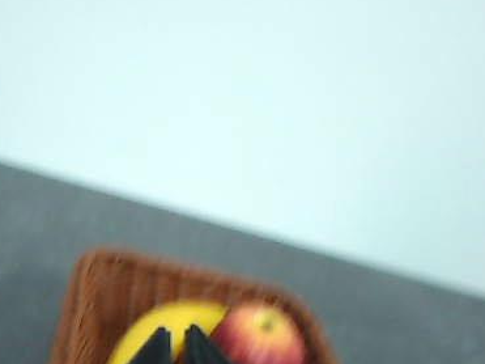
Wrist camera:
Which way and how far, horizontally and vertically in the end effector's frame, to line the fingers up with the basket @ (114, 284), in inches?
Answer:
left 2.0, down 5.9
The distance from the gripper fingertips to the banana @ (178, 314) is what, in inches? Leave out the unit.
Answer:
12.1
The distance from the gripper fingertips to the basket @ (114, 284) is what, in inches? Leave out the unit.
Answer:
13.3
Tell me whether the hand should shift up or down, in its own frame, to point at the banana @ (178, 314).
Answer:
down
